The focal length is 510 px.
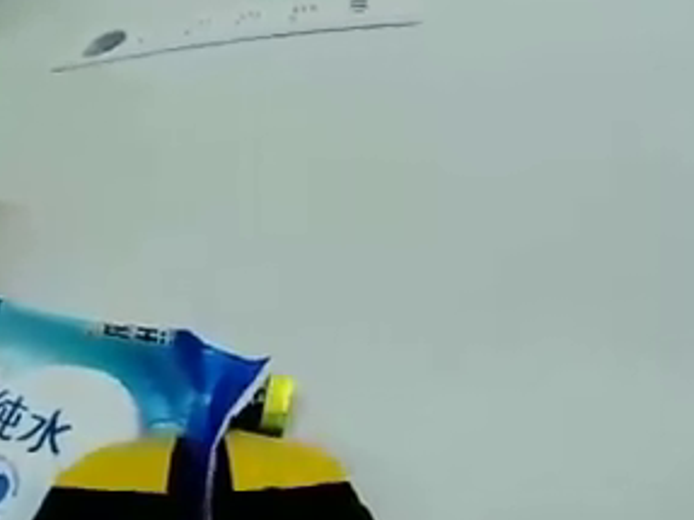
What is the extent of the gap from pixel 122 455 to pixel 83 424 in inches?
1.51

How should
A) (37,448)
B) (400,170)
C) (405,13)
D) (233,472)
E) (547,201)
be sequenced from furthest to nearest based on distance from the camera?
(405,13)
(400,170)
(547,201)
(37,448)
(233,472)

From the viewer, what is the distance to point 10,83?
34.8 cm

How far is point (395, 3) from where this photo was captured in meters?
0.33

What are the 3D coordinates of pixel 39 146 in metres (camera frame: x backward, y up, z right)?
(-0.278, 0.072, -0.194)

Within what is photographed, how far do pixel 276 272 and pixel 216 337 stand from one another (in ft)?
0.12

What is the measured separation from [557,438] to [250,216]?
0.15 metres

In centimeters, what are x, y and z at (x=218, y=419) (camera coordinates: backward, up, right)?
(-12.0, -4.0, -3.0)

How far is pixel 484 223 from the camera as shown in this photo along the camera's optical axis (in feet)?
0.67

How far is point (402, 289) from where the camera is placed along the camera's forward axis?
0.625 feet

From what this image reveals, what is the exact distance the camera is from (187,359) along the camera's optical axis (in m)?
0.13

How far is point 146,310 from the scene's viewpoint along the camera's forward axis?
0.631 ft

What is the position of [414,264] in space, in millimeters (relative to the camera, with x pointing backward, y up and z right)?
(-196, -2, 26)

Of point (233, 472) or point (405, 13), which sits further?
point (405, 13)

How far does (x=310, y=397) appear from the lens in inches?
6.55

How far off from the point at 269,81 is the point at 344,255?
14.1 centimetres

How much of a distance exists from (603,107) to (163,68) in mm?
280

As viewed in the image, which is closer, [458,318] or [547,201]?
[458,318]

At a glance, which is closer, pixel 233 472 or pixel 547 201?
pixel 233 472

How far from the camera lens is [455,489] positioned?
14.4 centimetres

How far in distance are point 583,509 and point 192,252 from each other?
7.16 inches

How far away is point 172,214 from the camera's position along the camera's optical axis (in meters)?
0.23

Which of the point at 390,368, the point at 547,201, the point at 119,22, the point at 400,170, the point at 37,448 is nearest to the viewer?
the point at 37,448
